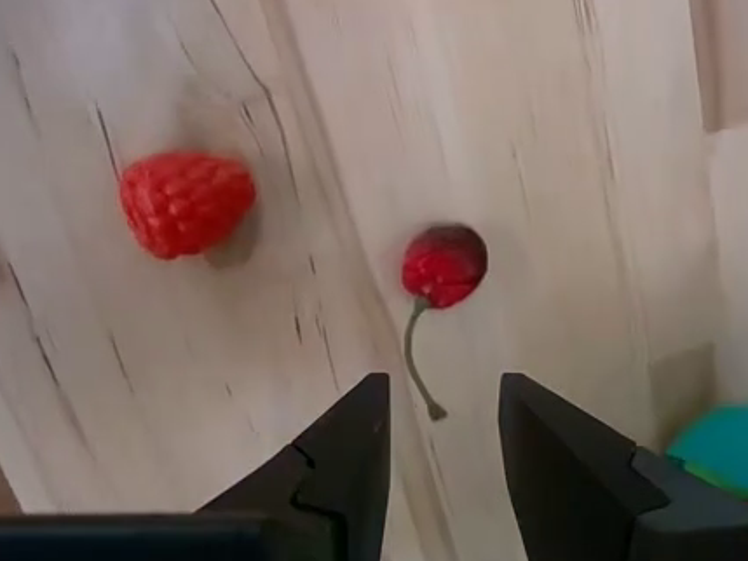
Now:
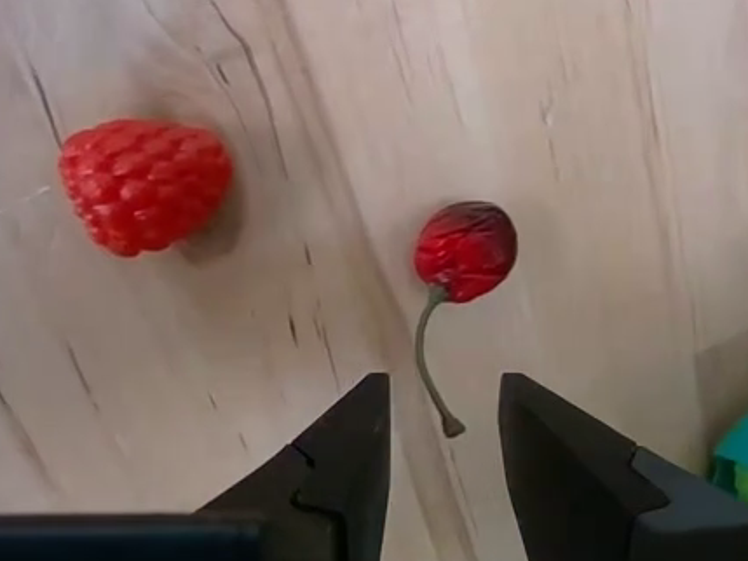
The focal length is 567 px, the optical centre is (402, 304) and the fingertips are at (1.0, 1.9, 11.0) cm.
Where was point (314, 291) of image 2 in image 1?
[317, 295]
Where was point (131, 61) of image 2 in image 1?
[175, 104]
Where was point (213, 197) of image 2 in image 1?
[239, 214]
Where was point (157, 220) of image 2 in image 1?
[194, 231]
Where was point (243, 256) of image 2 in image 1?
[258, 264]
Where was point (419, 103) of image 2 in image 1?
[408, 141]
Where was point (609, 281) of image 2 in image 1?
[570, 295]
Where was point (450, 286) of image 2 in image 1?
[431, 296]
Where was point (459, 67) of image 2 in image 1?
[443, 112]
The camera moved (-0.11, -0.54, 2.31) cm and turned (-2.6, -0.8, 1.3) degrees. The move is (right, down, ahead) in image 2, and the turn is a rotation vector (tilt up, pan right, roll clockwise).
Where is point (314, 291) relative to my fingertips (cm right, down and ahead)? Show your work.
Same point in image 1: (317, 295)
Lens distortion: small
Corrected for the turn = (317, 295) rotated by (2.6, 0.8, -1.3) degrees = (324, 271)
Parallax in y = 271 - 291 = -20 px
Pixels from centre = 271 - 304 = -33 px
Depth = (focal length · move down - pixels from centre · move ahead) / parallax = (567 · (-0.54) - (-33) · 2.31) / (-20) = (-306.18 - (-76.23)) / (-20) = -229.95 / (-20) = 11.5 cm
Right of the camera = (x - centre x) · depth / focal length = (314 - 402) · 11.5 / 567 = -1.8 cm
Down from the camera = (y - centre y) · depth / focal length = (291 - 304) · 11.5 / 567 = -0.3 cm
Offset = (right, down, depth) - fingertips = (-1.8, -0.3, 11.5) - (1.0, 1.9, 11.0) = (-2.8, -2.2, 0.5) cm
Would the fingertips close on that exact spot? no
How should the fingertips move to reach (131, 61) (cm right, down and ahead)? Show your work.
Same point in image 1: (175, 104)
Lens distortion: small
Corrected for the turn = (175, 104) rotated by (2.6, 0.8, -1.3) degrees = (176, 81)
Parallax in x = 176 - 131 = 45 px
Pixels from centre = 176 - 402 = -226 px
Depth = (focal length · move right - pixels from centre · move ahead) / parallax = (567 · (-0.11) - (-226) · 2.31) / 45 = (-62.37 - (-522.06)) / 45 = 459.69 / 45 = 10.2 cm
Right of the camera = (x - centre x) · depth / focal length = (131 - 402) · 10.2 / 567 = -4.9 cm
Down from the camera = (y - centre y) · depth / focal length = (61 - 304) · 10.2 / 567 = -4.4 cm
Offset = (right, down, depth) - fingertips = (-4.9, -4.4, 10.2) - (1.0, 1.9, 11.0) = (-5.9, -6.3, -0.8) cm
Would the fingertips close on that exact spot? no
